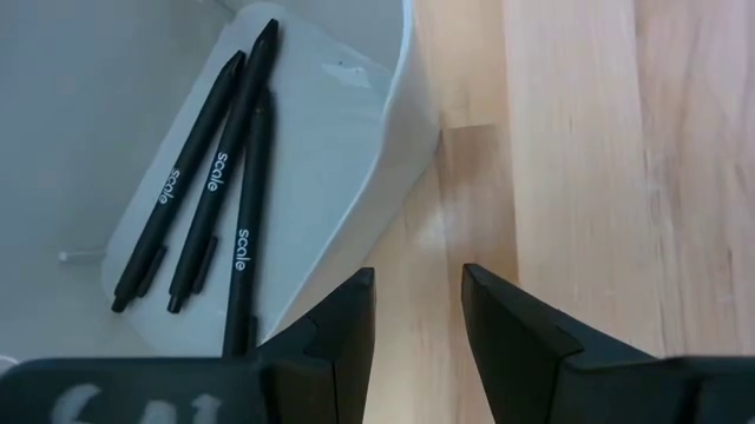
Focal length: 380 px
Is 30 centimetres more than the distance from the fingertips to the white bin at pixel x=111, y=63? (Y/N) Y
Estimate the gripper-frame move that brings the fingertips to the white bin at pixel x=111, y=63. left 11.7 centimetres, up 6.1 centimetres and forward 6.5 centimetres
